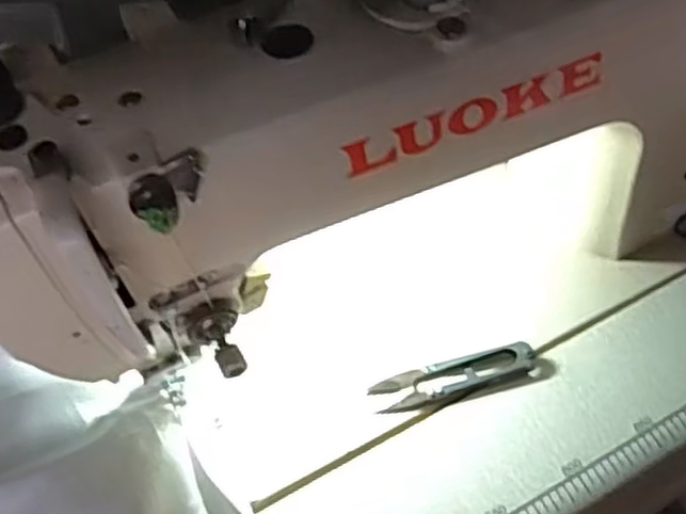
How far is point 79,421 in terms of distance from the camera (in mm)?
461

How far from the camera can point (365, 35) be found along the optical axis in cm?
31.7

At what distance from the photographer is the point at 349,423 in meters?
0.459

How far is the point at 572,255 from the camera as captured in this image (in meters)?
0.516

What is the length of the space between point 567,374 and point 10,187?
1.035ft

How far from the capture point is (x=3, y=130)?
30.5 cm

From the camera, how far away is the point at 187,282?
33.9cm

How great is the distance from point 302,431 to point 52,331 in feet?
0.578

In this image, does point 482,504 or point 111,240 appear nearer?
point 111,240

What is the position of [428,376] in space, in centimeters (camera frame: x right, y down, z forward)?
(5.3, 7.3, 46.5)

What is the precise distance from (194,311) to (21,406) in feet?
0.577

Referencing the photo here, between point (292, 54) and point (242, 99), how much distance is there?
2.9 centimetres

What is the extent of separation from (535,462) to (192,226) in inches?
9.47

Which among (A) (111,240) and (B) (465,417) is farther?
(B) (465,417)

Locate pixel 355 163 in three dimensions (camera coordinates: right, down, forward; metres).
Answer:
(0.007, -0.039, 0.326)

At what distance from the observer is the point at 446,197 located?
22.00 inches

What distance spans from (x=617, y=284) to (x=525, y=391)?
0.337ft

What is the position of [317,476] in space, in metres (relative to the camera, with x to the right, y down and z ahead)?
(-0.012, 0.123, 0.440)

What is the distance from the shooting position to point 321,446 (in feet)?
1.482

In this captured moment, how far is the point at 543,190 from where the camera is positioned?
20.98 inches
